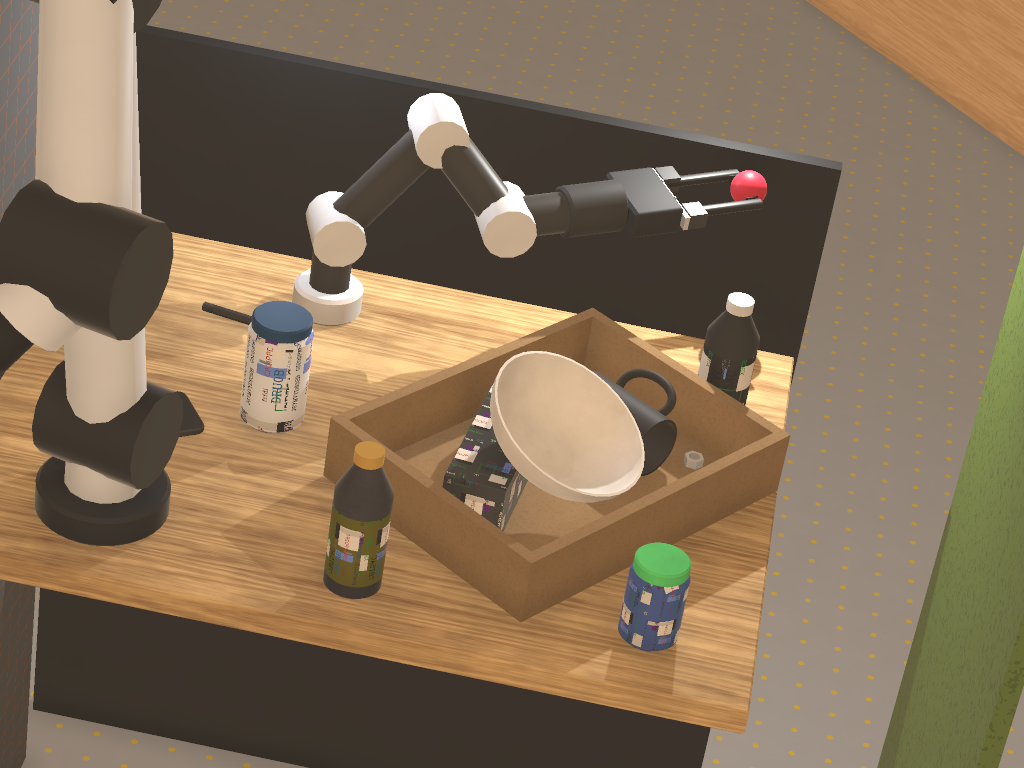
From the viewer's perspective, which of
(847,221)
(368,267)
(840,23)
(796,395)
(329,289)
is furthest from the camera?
(840,23)

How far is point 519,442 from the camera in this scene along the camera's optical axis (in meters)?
2.899

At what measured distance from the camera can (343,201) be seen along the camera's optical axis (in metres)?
3.132

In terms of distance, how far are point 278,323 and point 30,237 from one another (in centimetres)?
69.7

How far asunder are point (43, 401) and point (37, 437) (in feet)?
0.132

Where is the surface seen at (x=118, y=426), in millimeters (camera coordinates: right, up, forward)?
(-386, -42, 2725)

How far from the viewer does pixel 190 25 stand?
18.715 ft

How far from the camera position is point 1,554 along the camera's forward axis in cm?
275.6

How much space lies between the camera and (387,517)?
273.7 centimetres

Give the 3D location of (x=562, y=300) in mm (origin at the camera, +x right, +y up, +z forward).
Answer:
(62, 103, 3409)

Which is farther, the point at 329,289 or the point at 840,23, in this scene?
the point at 840,23

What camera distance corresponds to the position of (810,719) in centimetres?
411.6

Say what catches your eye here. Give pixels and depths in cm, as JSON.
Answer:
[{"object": "ball", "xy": [748, 186], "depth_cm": 321.1}, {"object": "jar", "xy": [277, 367], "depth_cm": 294.0}]

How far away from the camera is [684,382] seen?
3070mm

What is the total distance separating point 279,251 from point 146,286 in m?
1.144

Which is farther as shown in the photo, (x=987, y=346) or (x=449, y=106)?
(x=987, y=346)

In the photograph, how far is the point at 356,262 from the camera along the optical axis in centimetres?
342.5

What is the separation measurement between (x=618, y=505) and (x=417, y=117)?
1.631ft
